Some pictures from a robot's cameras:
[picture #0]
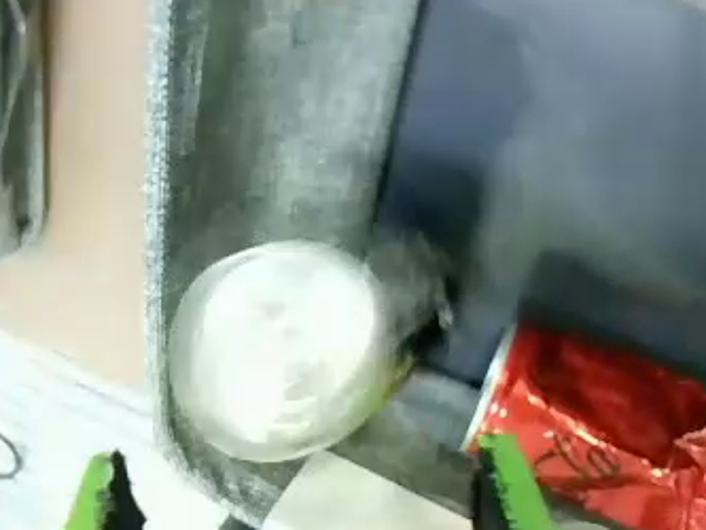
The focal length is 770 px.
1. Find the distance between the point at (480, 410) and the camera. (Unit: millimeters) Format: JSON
{"estimate_mm": 246}
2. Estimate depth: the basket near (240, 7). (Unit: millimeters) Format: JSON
{"estimate_mm": 202}
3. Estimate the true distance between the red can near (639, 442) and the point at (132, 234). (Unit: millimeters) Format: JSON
{"estimate_mm": 225}
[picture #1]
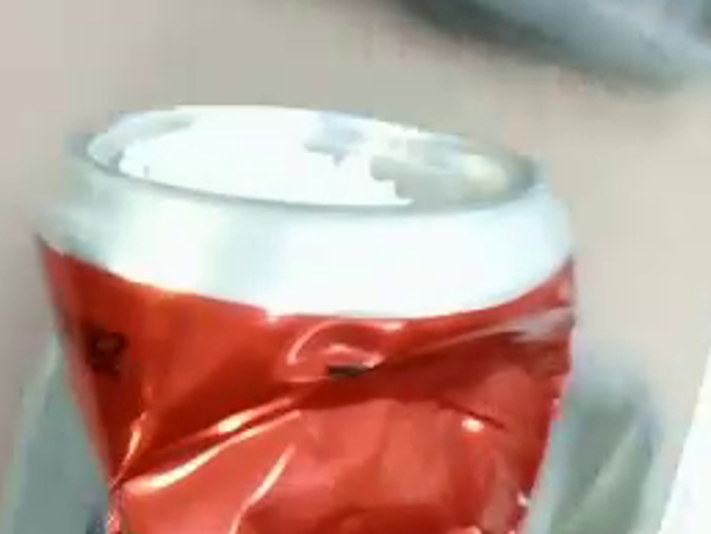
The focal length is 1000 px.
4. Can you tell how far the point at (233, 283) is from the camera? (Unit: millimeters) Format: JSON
{"estimate_mm": 95}
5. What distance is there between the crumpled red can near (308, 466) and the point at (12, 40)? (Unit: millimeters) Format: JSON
{"estimate_mm": 317}
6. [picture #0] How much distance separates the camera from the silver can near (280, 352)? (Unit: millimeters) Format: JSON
{"estimate_mm": 226}
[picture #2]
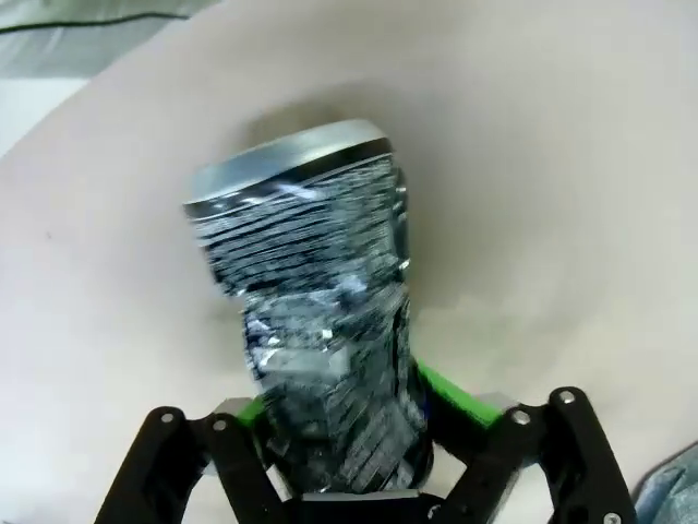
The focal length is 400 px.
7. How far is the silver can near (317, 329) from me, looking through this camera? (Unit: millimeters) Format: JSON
{"estimate_mm": 92}
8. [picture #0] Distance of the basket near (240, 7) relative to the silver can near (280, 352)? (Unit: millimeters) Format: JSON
{"estimate_mm": 100}
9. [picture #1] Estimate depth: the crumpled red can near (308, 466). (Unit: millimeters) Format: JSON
{"estimate_mm": 97}
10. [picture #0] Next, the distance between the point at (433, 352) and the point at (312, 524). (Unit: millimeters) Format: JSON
{"estimate_mm": 82}
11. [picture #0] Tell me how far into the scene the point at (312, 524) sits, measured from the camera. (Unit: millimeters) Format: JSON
{"estimate_mm": 258}
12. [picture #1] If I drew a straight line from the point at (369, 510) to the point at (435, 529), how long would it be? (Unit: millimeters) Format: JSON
{"estimate_mm": 8}
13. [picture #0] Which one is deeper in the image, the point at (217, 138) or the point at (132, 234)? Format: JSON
{"estimate": "point at (132, 234)"}
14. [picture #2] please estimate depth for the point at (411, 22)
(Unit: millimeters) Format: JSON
{"estimate_mm": 104}
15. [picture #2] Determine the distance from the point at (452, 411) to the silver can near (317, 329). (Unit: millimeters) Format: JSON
{"estimate_mm": 55}
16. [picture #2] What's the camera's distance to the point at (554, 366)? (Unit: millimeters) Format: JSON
{"estimate_mm": 152}
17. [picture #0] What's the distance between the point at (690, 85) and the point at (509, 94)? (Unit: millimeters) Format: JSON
{"estimate_mm": 58}
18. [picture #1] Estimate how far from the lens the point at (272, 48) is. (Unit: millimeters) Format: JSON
{"estimate_mm": 393}
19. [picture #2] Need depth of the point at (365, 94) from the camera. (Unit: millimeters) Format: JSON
{"estimate_mm": 114}
